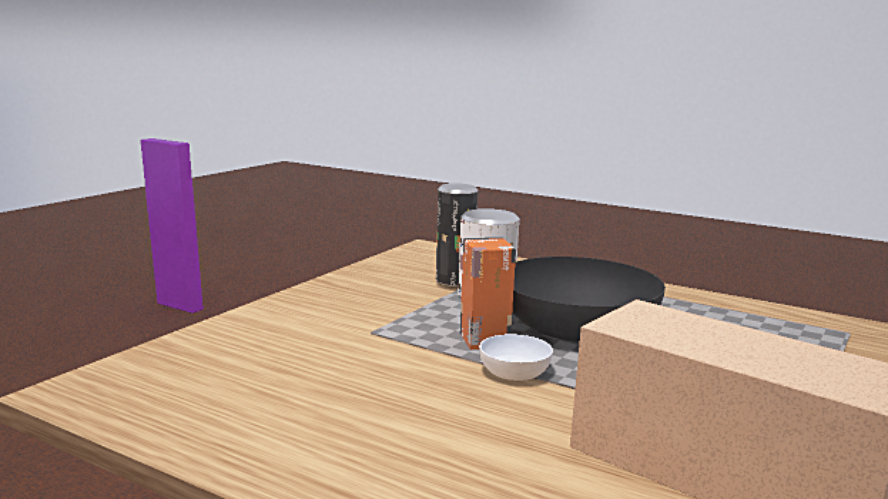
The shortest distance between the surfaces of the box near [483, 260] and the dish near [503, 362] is 20 mm.
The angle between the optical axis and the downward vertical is 75°.
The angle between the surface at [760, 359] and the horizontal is 0°.
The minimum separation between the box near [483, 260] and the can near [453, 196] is 162 mm.
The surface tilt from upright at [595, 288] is 41°.
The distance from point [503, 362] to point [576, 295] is 268 mm.
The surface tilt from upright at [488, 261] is 0°.
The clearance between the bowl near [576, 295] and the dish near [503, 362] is 34 mm.
